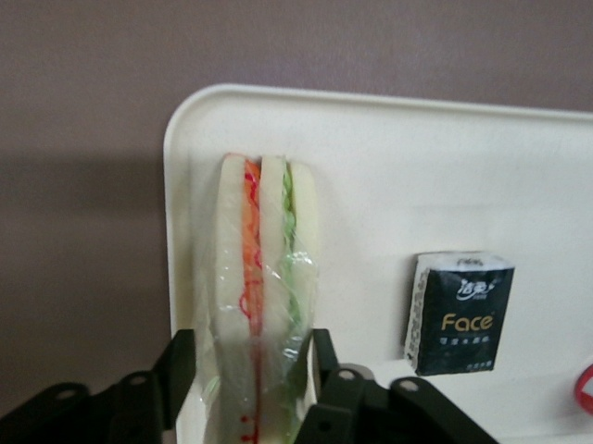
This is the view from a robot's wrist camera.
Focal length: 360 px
> Given the tray seen at [463, 177] and the sandwich seen at [264, 278], return the one closer to the camera.
A. the tray
B. the sandwich
B.
> What is the depth value of the black pack seen at [460, 313]?
A. 5.4 cm
B. 41.9 cm
C. 10.7 cm
D. 21.1 cm
D.
> in the picture how much farther away the surface at [283, 171] is than the surface at [119, 414]
A. 8.9 cm
B. 18.5 cm
C. 4.3 cm
A.
> which one is more distant the surface at [198, 331] or the surface at [387, 363]
A. the surface at [387, 363]
B. the surface at [198, 331]
A.
> What is the depth value of the surface at [430, 252]?
A. 23.1 cm
B. 13.7 cm
A.
> Distance from camera: which is greater, the surface at [562, 323] or the surface at [326, 197]?
A. the surface at [326, 197]
B. the surface at [562, 323]
B.
> How much is the distance from the black pack seen at [460, 313] to the surface at [562, 323]?
A. 6.7 cm
B. 11.0 cm
B.
